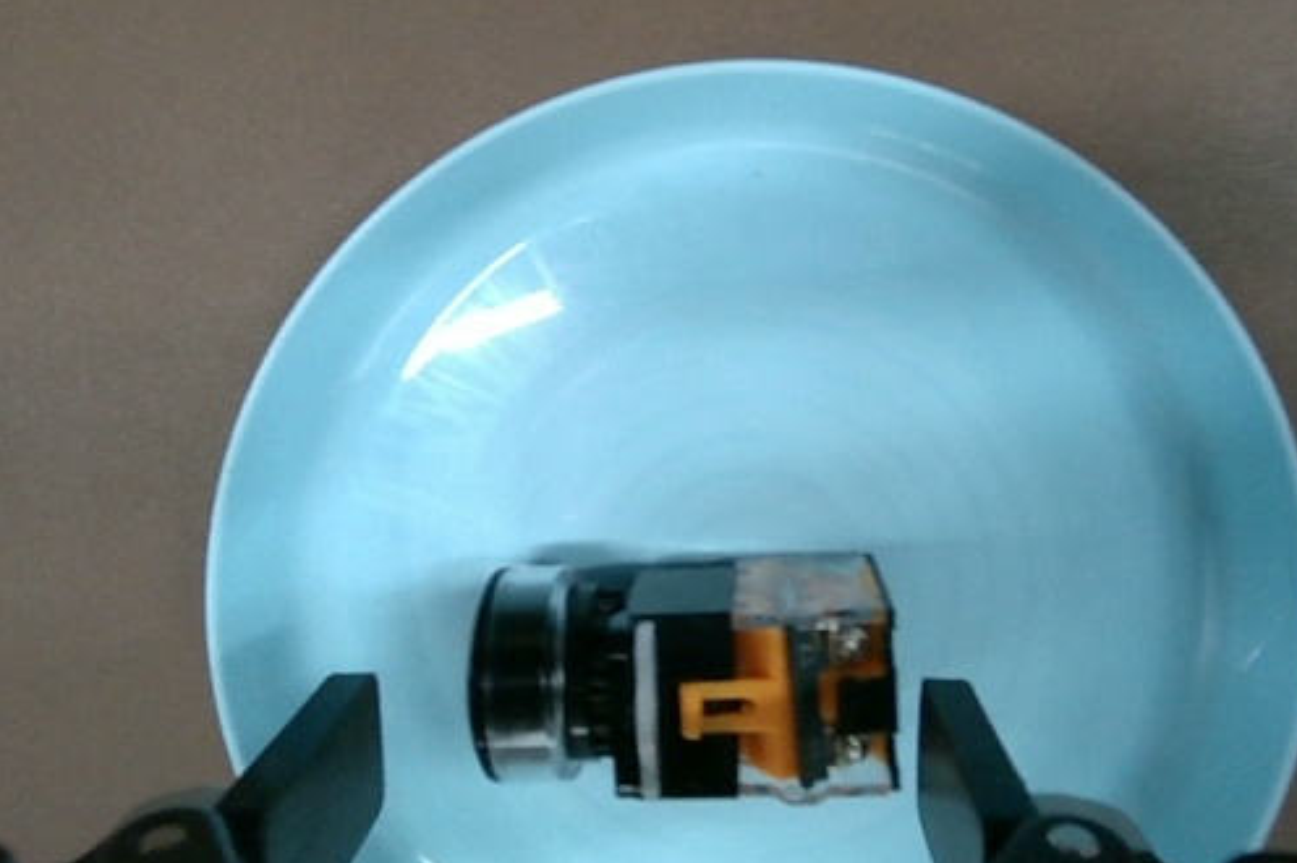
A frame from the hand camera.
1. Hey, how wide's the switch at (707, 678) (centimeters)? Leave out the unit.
3.7
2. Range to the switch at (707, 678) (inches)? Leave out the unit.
5.9
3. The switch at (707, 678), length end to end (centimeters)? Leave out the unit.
6.6
